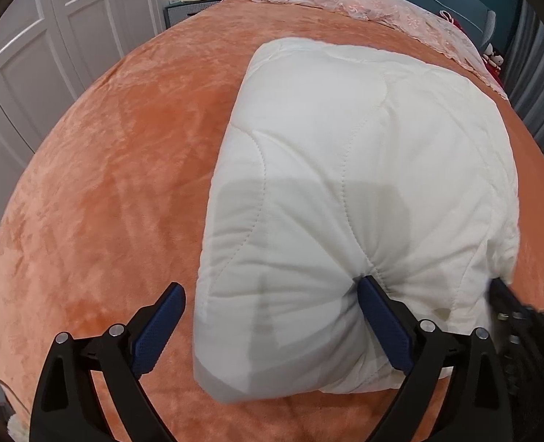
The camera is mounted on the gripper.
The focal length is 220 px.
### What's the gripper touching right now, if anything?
a puffy white quilted fabric item

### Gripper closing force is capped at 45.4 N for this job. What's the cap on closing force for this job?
The closing force is capped at 45.4 N.

### What's the range from the camera to point [164, 43]? (Unit: centimeters) Number only.
36.2

### For this image, is point [346, 396] less than 20 cm away from the camera? (yes/no)
Yes

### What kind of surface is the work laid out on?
It's a soft, plush orange cover, apparently on a bed.

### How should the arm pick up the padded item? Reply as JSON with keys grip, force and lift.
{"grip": "pinch a fold of the fabric", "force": "gentle but firm enough not to slip", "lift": "slow and straight up"}

### Can you tell me whether the folded cream quilted garment seen at [360, 184] or the orange plush blanket seen at [98, 184] is closer to the camera?
folded cream quilted garment

